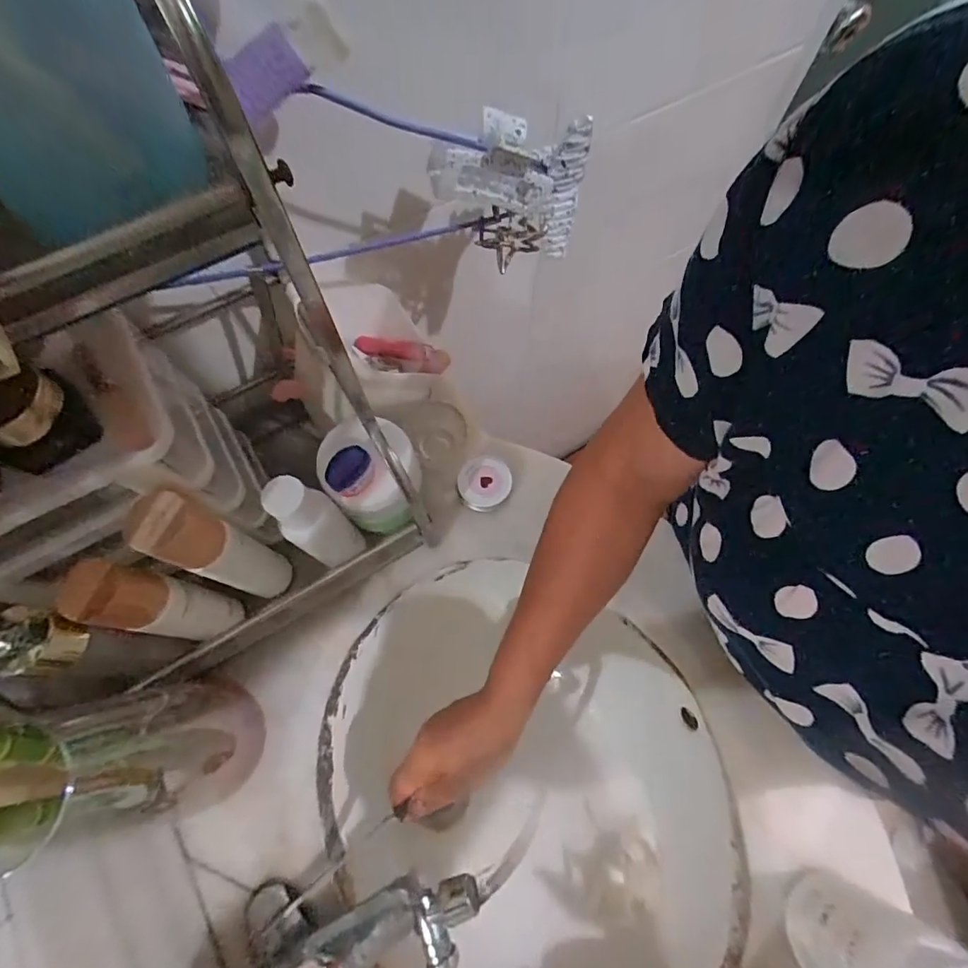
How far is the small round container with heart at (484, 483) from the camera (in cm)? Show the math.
Endpoints: (482, 455), (482, 512)
True size ≈ 5.9 cm
Size in pixels = 512 − 455 = 57 px
Focal length ≈ 490 px
Depth = focal length × true size ÷ size in pixels = 490 × 5.9 ÷ 57 = 50.7 cm
